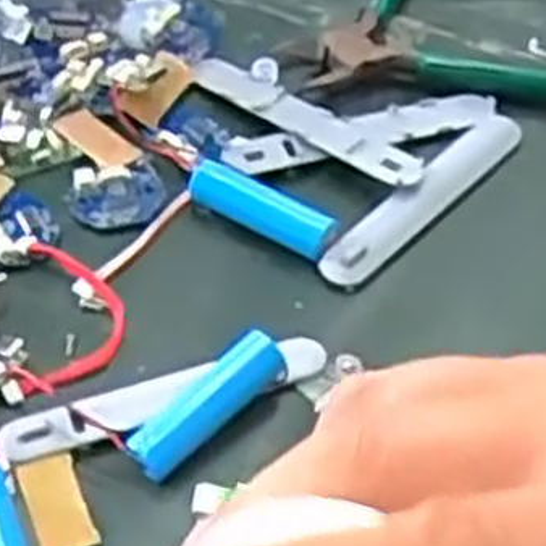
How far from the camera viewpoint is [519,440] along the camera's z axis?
209 mm

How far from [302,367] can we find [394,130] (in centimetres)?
10.0

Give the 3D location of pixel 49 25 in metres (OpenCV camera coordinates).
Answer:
(-0.079, -0.087, 0.428)

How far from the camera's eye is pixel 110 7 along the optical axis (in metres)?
0.446

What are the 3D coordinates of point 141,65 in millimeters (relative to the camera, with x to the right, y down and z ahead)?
(-44, -69, 406)

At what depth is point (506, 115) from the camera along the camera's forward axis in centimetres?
41.8

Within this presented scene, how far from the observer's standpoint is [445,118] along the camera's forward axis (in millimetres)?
416

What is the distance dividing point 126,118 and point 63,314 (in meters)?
0.081

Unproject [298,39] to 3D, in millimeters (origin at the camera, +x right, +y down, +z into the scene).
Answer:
(9, -82, 435)

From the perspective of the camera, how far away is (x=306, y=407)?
340 mm

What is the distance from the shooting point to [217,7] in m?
0.448

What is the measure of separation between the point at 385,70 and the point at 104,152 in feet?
0.333

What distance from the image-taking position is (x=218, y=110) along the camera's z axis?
1.360 ft

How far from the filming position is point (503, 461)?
8.12 inches

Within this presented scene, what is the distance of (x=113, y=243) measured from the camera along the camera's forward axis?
1.241 feet
